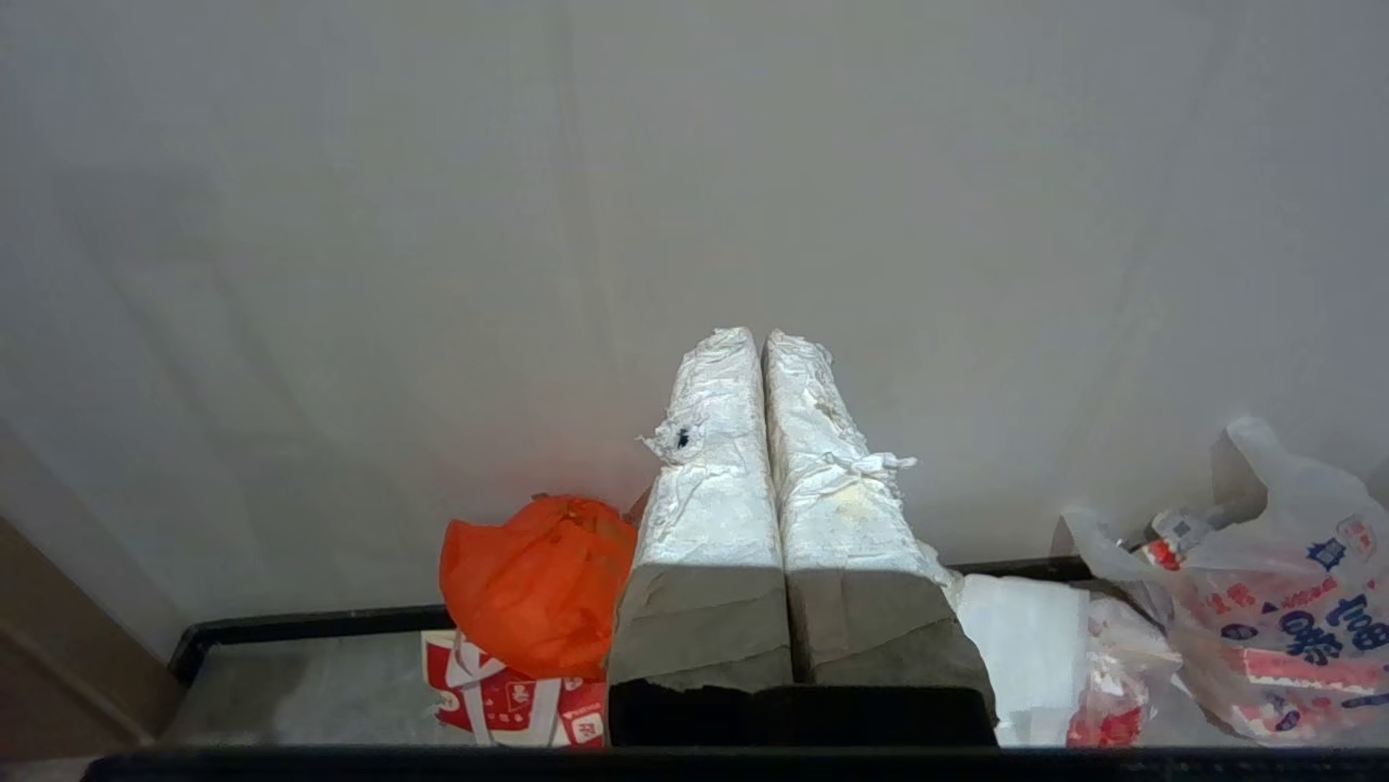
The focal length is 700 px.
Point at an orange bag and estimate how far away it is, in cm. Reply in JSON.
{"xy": [533, 571], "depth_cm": 69.7}
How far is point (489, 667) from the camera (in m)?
0.70
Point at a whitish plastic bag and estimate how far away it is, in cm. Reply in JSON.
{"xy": [1265, 601], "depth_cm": 75.0}
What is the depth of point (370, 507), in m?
0.85
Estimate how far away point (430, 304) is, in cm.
66.6
